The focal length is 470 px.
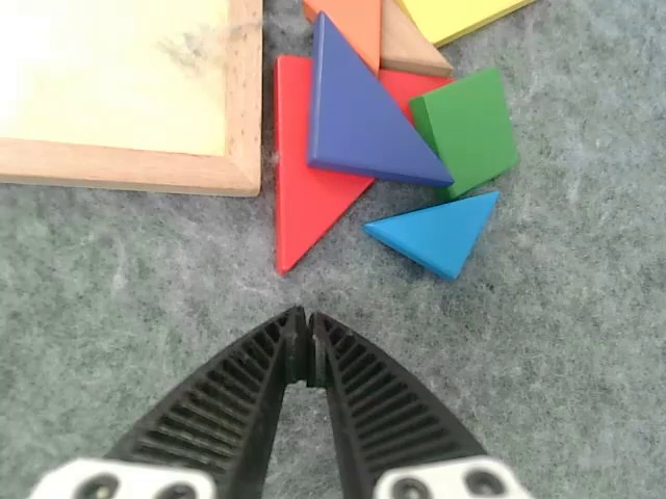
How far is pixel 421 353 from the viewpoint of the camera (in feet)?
0.514

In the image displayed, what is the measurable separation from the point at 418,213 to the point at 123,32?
0.105 metres

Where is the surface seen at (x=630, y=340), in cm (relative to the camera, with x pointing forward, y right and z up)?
(18.2, 11.6, -3.7)

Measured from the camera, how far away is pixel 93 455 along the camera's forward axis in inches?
4.97

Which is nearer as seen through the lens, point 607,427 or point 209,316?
point 209,316

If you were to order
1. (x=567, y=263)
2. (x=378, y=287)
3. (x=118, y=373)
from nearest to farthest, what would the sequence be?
(x=118, y=373)
(x=378, y=287)
(x=567, y=263)

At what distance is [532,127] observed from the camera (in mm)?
182

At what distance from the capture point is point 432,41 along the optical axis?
166 mm

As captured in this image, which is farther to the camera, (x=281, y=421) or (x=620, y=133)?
(x=620, y=133)

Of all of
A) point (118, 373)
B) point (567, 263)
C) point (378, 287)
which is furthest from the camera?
point (567, 263)

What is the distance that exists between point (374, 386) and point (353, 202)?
0.064 meters

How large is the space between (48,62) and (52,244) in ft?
0.167

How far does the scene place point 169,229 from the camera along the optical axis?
13.9cm

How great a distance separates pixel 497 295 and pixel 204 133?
113mm

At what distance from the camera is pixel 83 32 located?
0.138 metres

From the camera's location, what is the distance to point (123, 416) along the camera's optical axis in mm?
130

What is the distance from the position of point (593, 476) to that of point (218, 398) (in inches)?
5.85

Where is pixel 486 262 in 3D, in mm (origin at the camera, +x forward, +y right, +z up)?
(168, 57, -7)

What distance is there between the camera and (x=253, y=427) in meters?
0.087

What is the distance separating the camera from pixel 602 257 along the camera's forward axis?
18.3 centimetres

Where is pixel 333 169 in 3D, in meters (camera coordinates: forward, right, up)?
(0.142, 0.002, 0.022)

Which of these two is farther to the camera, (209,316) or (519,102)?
(519,102)

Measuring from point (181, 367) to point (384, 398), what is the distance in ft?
0.213
